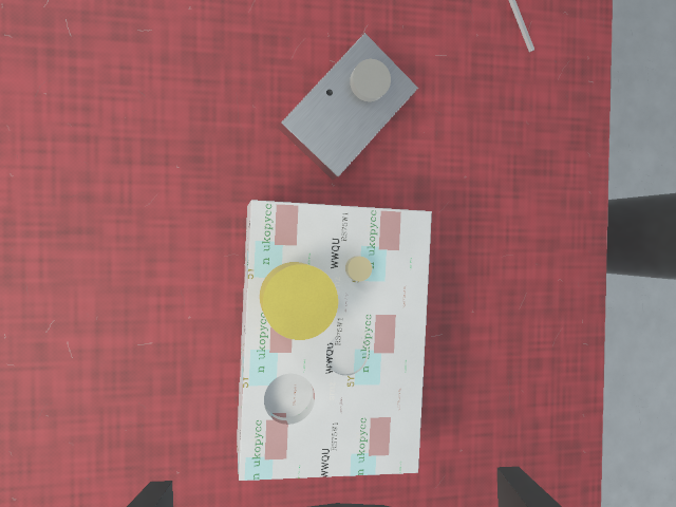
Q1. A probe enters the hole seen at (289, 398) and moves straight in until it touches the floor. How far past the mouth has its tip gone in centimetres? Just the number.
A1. 1.1

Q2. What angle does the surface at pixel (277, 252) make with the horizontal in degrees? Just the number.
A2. 0

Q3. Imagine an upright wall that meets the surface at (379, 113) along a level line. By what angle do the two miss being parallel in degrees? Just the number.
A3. 90

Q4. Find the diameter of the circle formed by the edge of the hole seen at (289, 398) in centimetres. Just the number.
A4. 2.9

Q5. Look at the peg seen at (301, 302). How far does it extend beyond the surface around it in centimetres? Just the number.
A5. 2.8

